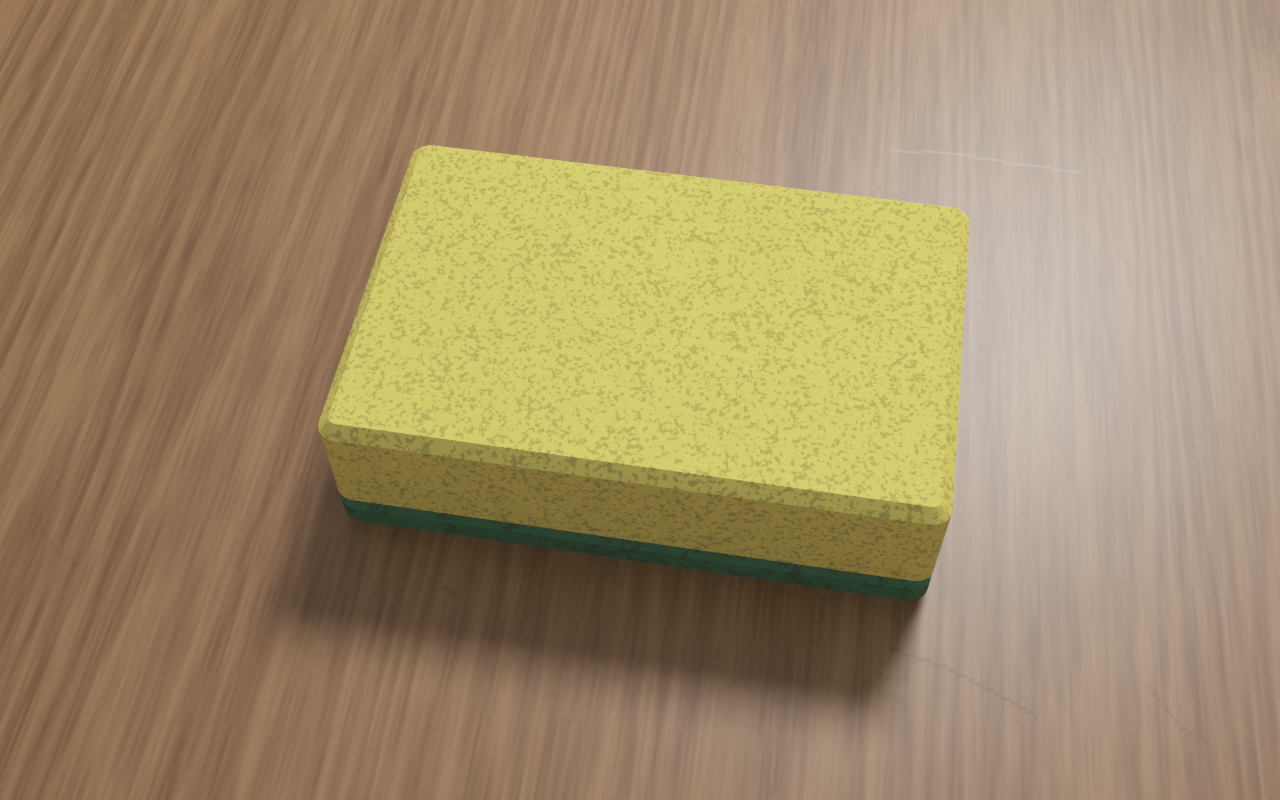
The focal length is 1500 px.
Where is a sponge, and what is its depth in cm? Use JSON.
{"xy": [658, 371], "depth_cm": 24.7}
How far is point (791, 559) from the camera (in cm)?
24.8
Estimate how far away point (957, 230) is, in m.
0.264
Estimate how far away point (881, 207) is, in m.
0.267
